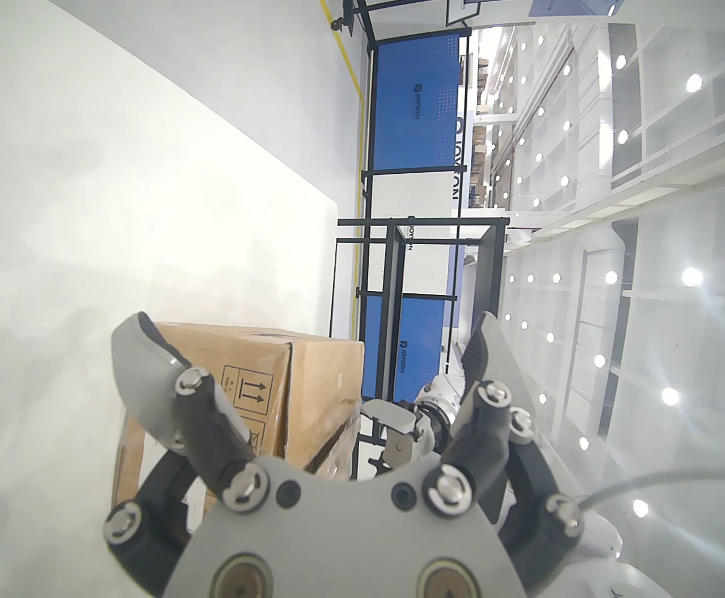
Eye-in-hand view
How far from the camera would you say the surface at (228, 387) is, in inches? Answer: It's 9.0 in away.
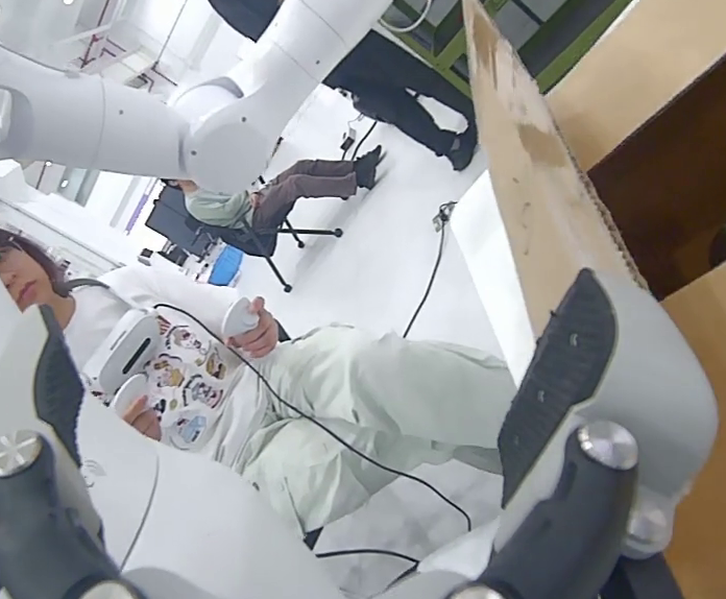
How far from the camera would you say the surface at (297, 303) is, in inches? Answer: It's 113.3 in away.
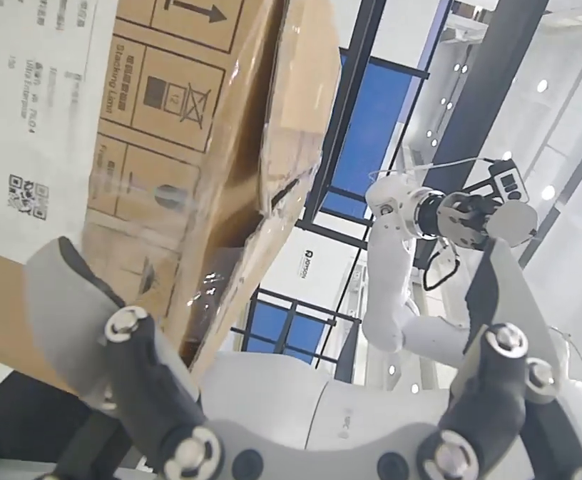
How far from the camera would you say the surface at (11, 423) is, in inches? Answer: It's 22.7 in away.
